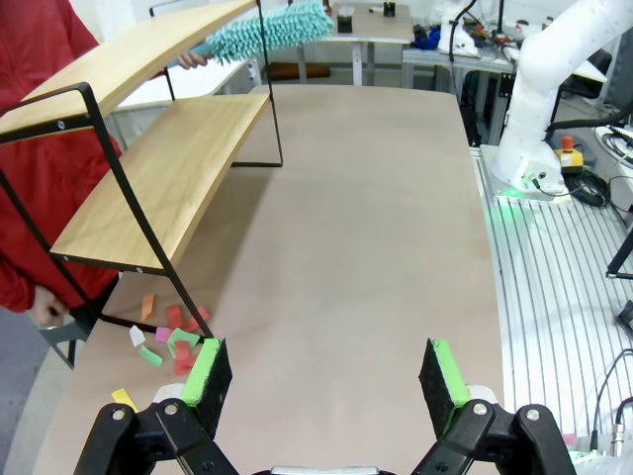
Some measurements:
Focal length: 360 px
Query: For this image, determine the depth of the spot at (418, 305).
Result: about 48.1 centimetres
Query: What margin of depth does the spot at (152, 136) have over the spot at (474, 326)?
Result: about 8.6 centimetres
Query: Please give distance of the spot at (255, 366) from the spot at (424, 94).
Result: about 84.6 centimetres
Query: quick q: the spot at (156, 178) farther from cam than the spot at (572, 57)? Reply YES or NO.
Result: NO
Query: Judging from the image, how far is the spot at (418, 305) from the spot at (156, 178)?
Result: about 40.1 centimetres
